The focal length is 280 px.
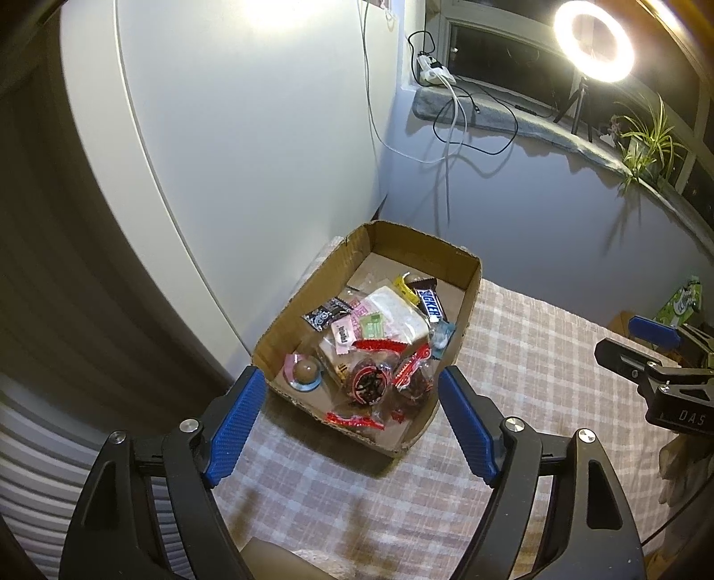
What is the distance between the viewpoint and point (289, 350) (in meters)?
0.298

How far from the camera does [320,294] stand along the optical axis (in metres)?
0.323

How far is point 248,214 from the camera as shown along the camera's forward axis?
0.245 meters

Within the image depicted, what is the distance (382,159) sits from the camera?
595 mm

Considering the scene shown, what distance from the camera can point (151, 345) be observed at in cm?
27.8

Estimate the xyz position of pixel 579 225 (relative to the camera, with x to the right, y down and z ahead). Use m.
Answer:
(0.634, -0.200, 0.550)

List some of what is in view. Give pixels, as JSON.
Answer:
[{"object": "dark window", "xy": [499, 58]}]

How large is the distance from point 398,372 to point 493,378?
14.8cm

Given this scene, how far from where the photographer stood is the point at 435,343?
0.297 metres

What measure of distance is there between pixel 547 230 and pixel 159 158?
84.0cm

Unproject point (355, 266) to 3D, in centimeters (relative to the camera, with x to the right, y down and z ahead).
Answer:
(0.5, -4.3, 38.0)

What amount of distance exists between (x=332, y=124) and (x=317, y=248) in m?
0.195

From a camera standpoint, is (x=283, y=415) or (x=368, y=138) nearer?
(x=283, y=415)

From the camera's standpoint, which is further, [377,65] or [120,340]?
[377,65]

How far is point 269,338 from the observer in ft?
0.859

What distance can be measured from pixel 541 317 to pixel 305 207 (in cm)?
37.4

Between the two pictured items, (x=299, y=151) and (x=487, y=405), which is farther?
(x=299, y=151)

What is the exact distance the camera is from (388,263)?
1.295 feet
